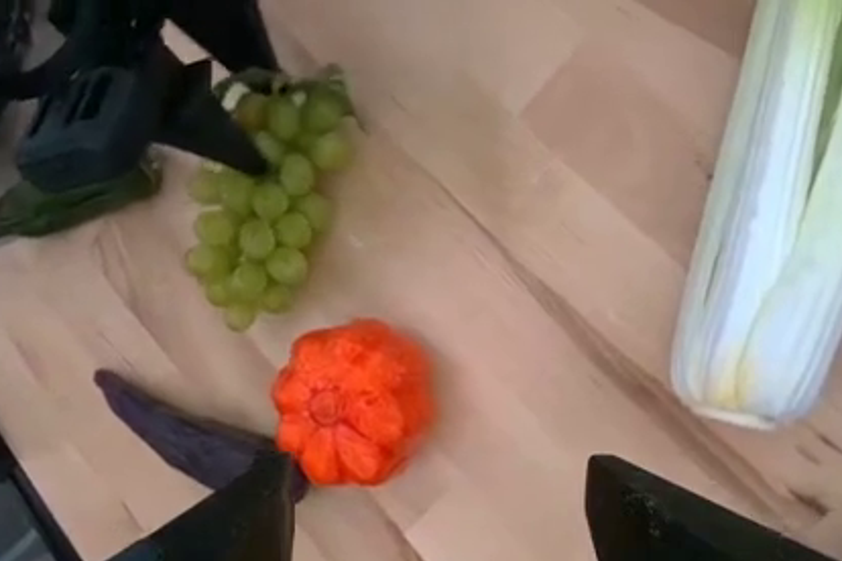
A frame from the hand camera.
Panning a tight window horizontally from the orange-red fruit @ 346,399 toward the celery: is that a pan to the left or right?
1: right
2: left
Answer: 1
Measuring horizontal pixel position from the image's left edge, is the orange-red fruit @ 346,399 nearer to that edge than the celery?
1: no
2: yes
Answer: 2
